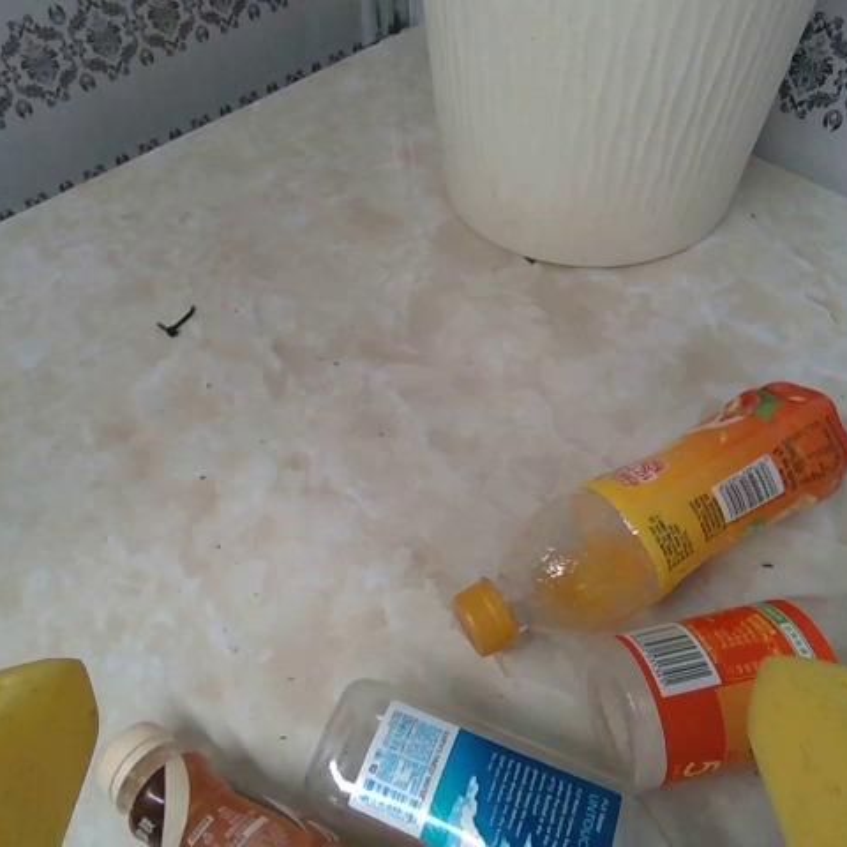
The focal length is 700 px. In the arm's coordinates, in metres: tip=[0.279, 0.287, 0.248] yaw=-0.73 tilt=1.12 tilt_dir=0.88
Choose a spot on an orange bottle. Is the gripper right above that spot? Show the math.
Orange bottle: pixel (683, 512)
Where the gripper would land: below the picture
Gap right in the picture ≈ 0.104 m
Gap up in the picture ≈ 0.129 m
Picture right, in the arm's axes = (cos(yaw), sin(yaw)) = (cos(-0.73), sin(-0.73)) = (0.745, -0.667)
Picture up, in the arm's axes = (-sin(yaw), cos(yaw)) = (0.667, 0.745)
Move = gap right × picture right + gap up × picture up = 0.104 × (0.745, -0.667) + 0.129 × (0.667, 0.745) = (0.164, 0.027) m
New position = tip + move = (0.279, 0.287) + (0.164, 0.027) = (0.443, 0.314) m
Length of the move = √(0.164² + 0.027²) = 0.166 m
Lined up (within 0.02 m)? 0.166 ≥ 0.02, so no
